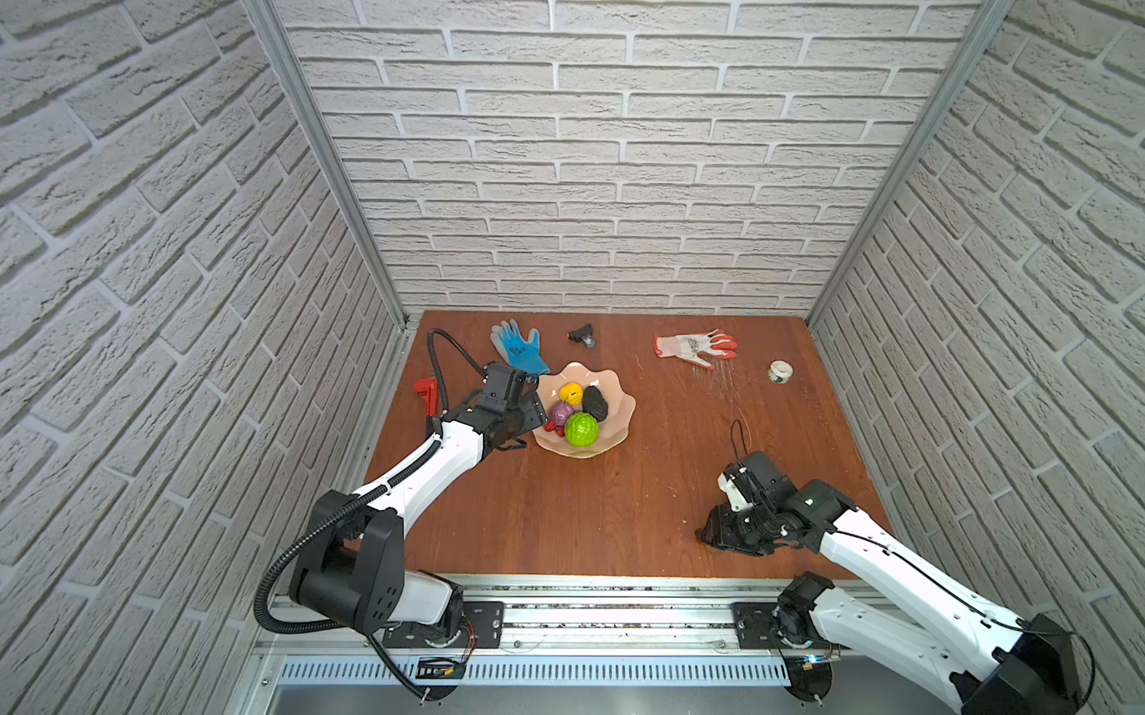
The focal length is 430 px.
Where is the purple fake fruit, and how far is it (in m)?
(561, 411), 0.981 m
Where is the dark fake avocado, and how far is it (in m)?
(594, 404), 0.988 m
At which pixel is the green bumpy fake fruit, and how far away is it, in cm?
(582, 429), 92.3 cm
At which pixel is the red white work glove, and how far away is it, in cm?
(696, 347), 118.1 cm
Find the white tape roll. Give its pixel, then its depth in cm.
(779, 372), 110.6 cm
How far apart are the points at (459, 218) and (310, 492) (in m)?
0.682
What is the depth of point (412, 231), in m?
1.063
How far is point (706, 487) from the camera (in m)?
0.925
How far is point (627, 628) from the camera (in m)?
0.765
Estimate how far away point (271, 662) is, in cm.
71.1
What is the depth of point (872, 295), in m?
1.041
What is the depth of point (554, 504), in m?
0.895
